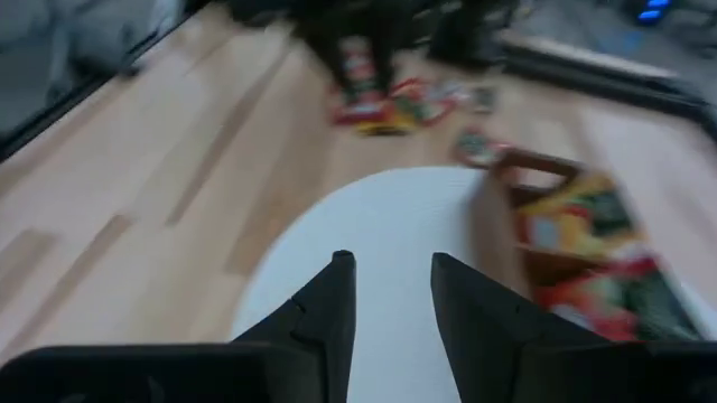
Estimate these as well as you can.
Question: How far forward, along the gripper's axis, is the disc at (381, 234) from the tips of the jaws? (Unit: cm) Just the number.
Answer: 15.3

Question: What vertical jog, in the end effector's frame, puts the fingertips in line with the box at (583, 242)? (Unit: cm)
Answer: 5.6 down

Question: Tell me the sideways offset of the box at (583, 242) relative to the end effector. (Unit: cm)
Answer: 14.2 right

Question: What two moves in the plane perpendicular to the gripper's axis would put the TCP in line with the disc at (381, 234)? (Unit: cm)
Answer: 0.5 right and 6.3 down

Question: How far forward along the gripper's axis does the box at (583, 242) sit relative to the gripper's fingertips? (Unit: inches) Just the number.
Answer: 5.0

